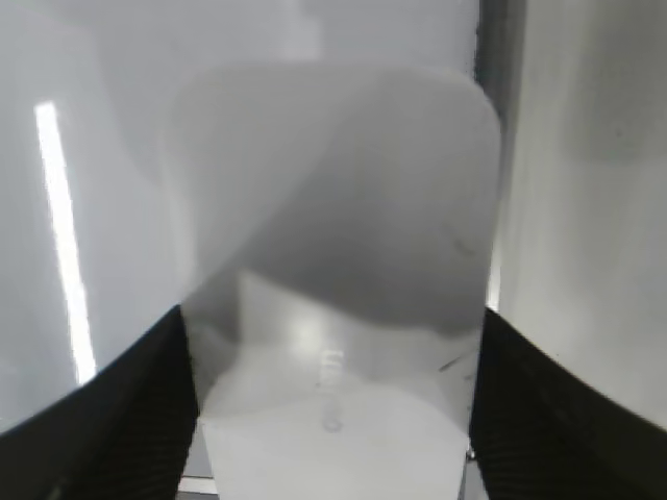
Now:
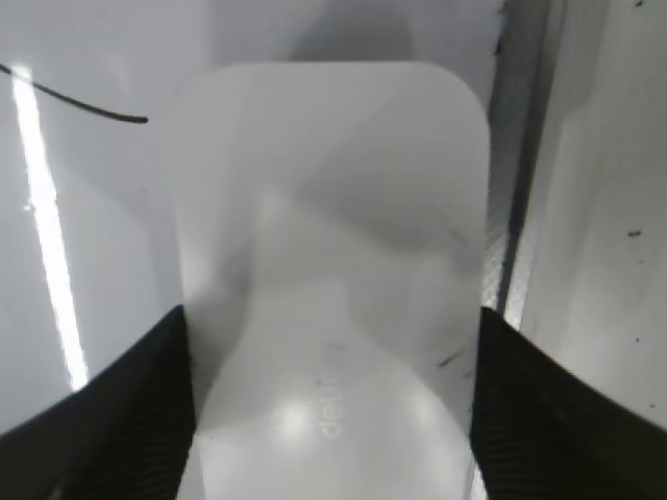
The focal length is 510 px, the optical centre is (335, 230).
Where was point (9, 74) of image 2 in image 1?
out of view
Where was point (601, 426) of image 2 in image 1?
on the gripper
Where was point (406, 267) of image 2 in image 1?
out of view
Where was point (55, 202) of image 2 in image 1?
out of view
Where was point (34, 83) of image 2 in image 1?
out of view
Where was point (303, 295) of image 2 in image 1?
out of view
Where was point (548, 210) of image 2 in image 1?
out of view
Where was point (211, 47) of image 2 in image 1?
out of view
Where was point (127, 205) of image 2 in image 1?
out of view
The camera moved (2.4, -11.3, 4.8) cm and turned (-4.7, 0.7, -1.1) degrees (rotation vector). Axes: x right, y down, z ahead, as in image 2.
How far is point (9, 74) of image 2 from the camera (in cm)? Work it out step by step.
Same point in image 1: out of view, so can't triangulate
Depth ≈ 13.5 cm
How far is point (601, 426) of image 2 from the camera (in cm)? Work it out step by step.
Same point in image 1: it moves with the camera, so can't triangulate
Depth ≈ 7.2 cm
